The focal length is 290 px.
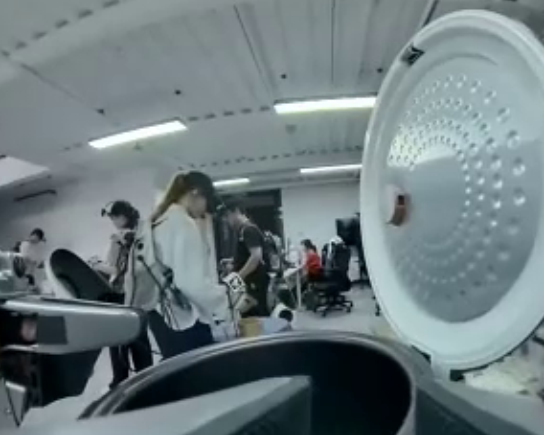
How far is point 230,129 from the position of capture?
4.10 m

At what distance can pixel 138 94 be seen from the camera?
10.009 ft

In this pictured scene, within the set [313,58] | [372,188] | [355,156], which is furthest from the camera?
[355,156]

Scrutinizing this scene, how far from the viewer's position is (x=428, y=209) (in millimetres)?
218

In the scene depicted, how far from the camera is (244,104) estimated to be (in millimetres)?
3451

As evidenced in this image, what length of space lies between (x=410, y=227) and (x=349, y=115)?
3891 millimetres

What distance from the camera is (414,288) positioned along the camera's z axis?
233 mm

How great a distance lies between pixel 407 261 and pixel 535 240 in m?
0.15

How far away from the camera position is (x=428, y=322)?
200 mm

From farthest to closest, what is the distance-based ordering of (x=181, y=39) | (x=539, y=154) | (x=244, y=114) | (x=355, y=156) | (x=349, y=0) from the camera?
1. (x=355, y=156)
2. (x=244, y=114)
3. (x=181, y=39)
4. (x=349, y=0)
5. (x=539, y=154)

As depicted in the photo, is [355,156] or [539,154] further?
[355,156]

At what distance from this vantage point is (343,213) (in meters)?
5.50

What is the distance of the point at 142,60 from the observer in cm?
247.8

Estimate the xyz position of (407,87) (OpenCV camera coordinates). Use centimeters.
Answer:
(12.0, -12.6, 24.0)

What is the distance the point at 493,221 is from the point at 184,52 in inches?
112.82

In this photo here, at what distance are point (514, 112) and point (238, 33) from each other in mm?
2590

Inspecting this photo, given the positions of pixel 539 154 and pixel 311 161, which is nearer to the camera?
pixel 539 154

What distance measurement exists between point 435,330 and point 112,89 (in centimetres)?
351.4

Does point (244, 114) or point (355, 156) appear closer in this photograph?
point (244, 114)

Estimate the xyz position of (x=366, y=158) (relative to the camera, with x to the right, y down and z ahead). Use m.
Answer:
(0.108, -0.071, 0.324)

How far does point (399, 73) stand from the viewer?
0.24 metres

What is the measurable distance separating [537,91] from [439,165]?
0.344 ft

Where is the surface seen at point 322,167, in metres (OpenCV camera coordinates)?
(0.878, -0.898, 5.107)
